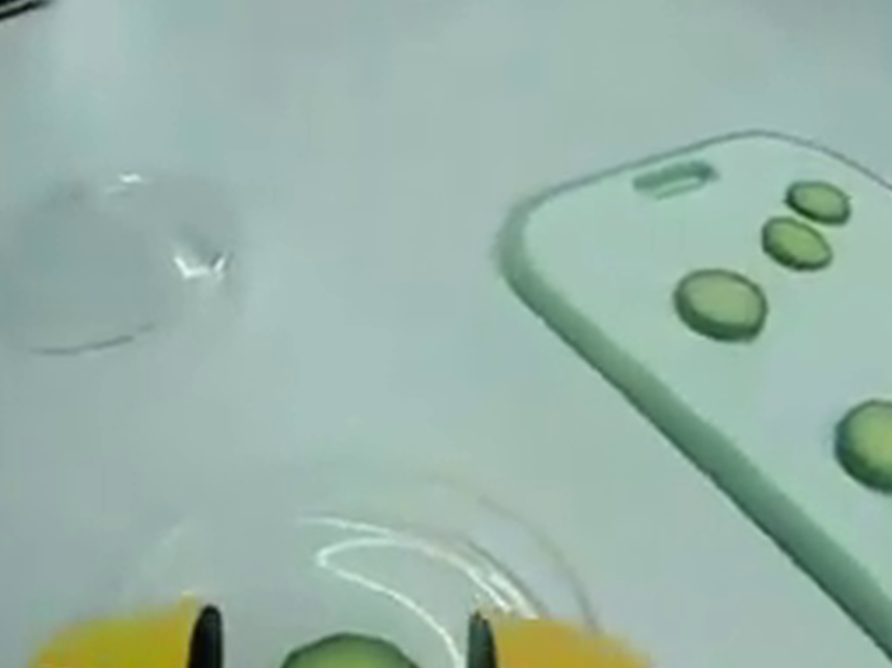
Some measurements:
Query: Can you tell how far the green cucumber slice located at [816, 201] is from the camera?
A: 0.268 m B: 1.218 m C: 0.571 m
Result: A
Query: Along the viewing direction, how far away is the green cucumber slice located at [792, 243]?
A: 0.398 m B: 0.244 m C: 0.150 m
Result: B
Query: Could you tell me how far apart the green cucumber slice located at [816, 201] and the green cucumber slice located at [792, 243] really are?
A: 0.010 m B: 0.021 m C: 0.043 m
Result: C
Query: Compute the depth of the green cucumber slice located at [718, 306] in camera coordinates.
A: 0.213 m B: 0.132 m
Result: A
